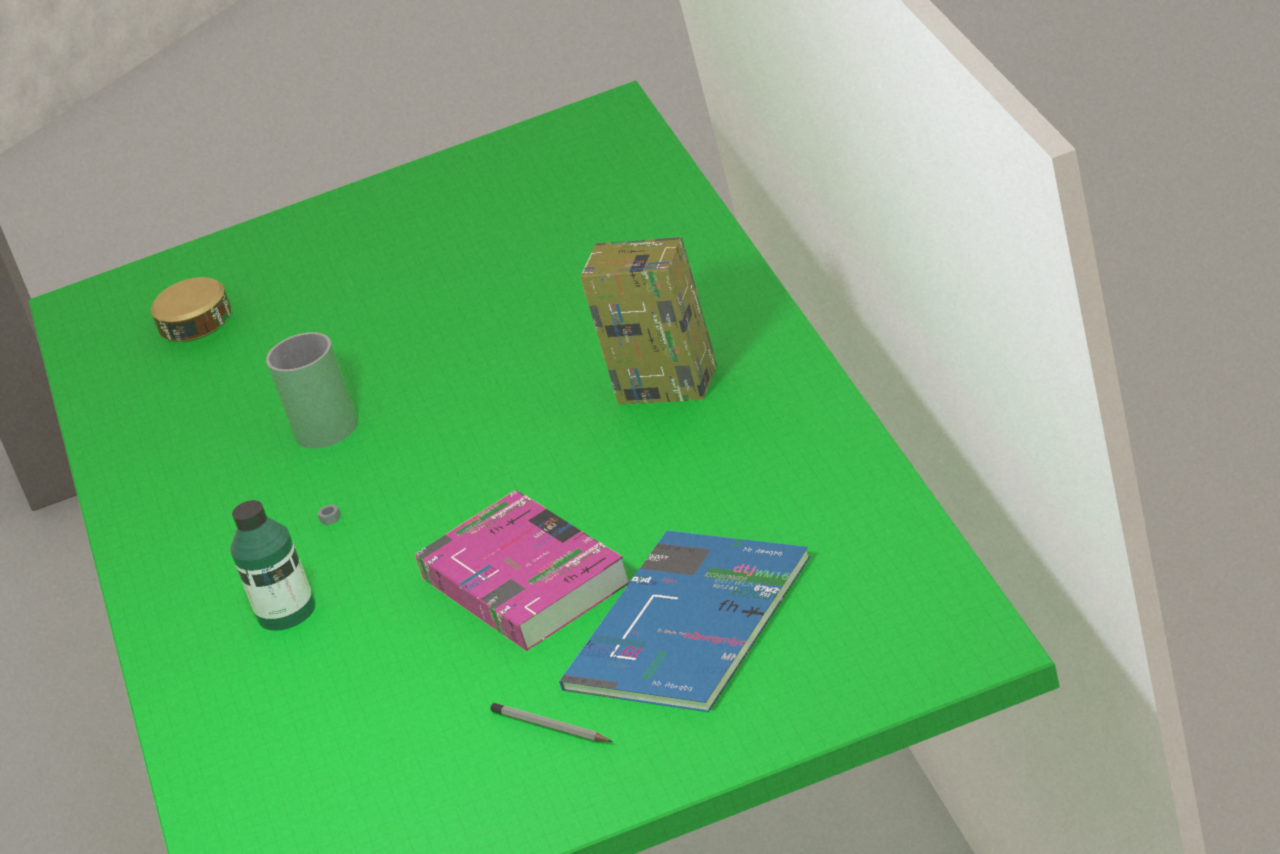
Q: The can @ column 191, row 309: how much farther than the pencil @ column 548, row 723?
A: about 0.70 metres
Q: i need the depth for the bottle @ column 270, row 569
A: about 2.85 metres
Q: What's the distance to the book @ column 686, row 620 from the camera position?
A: about 2.73 metres
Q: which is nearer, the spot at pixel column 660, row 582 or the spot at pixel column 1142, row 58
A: the spot at pixel column 660, row 582
